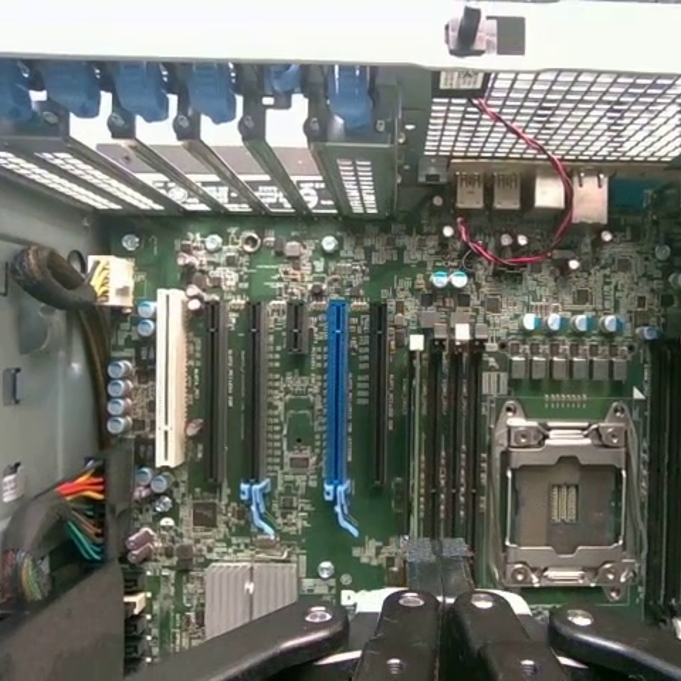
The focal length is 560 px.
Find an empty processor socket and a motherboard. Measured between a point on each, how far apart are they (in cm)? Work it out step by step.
Empty processor socket: pixel (563, 497), depth ≈ 28.5 cm
Motherboard: pixel (382, 284), depth ≈ 28.4 cm
Offset across the image ≈ 14.3 cm
Depth offset = 28.5 − 28.4 = 0.1 cm
Total distance = √(offset across the image² + depth offset²) = √(14.3² + 0.1²) = 14.3 cm
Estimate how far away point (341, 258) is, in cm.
28.4
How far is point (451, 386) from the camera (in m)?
0.28
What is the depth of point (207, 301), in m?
0.27
